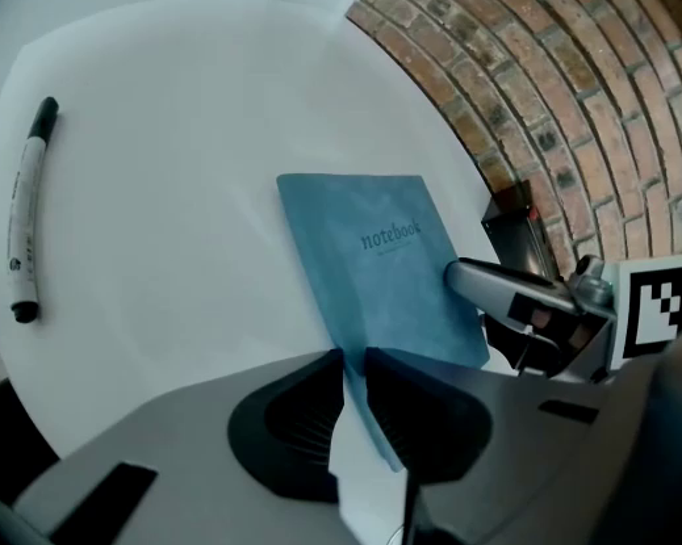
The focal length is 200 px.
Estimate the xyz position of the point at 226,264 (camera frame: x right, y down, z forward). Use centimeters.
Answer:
(-6.1, -0.3, 9.8)

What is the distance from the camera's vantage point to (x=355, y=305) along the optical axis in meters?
0.134

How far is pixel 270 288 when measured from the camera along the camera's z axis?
108 mm

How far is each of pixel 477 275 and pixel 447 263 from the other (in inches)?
1.34

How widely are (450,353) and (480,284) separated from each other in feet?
0.211

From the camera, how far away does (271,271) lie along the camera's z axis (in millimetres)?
109

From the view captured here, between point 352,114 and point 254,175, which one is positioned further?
point 352,114

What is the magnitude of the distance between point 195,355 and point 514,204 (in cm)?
39.1

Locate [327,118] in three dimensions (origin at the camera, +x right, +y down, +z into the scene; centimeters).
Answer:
(-1.3, -13.8, 14.8)

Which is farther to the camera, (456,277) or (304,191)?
(456,277)

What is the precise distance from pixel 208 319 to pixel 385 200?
0.470ft

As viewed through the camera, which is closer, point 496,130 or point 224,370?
point 224,370

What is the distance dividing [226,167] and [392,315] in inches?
5.88

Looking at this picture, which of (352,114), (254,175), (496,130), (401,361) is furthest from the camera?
(496,130)

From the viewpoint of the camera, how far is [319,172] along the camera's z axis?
13.5 centimetres

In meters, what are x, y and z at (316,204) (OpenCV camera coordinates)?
(-0.018, -0.047, 0.131)

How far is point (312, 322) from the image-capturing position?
11.5 cm

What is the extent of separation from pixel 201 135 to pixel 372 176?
128 millimetres

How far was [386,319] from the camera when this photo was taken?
14.0cm

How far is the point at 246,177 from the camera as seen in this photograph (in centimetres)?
10.9

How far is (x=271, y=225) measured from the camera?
113mm

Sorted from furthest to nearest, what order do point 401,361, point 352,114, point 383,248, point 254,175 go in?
point 352,114, point 383,248, point 254,175, point 401,361

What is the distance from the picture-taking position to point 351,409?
4.98 inches
